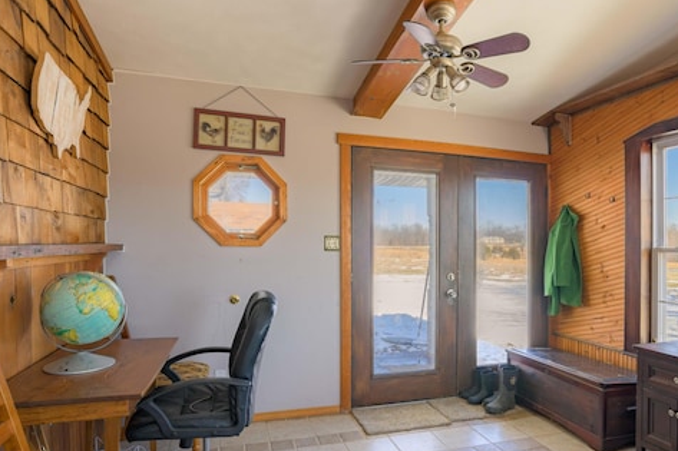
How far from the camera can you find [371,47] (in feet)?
8.65

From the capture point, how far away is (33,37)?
71.5 inches

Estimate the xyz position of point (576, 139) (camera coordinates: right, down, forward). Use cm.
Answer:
(207, -74, 347)

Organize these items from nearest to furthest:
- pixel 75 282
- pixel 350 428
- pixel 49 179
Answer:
pixel 75 282, pixel 49 179, pixel 350 428

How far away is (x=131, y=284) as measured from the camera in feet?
9.35

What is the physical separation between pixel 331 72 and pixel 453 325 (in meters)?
2.26

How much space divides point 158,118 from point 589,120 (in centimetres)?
338

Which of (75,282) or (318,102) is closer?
(75,282)

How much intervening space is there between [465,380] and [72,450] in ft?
9.28

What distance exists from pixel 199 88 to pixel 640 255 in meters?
3.43

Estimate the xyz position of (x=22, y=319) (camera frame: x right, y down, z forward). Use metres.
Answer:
(-1.35, 0.41, 1.77)

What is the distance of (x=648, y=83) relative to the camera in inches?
111

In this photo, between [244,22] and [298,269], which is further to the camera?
[298,269]

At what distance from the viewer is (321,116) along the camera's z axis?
324 centimetres

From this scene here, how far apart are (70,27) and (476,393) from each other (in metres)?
3.70

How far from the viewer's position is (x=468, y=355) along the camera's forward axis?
345cm

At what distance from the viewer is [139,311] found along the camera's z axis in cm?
285

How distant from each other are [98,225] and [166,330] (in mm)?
838

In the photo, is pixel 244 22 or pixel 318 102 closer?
pixel 244 22

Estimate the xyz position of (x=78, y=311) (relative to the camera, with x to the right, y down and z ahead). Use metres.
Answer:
(-1.04, 0.35, 1.64)

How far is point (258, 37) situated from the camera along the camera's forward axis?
257cm

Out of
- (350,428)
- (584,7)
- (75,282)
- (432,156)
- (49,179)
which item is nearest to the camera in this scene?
(75,282)

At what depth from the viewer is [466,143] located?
11.6 feet
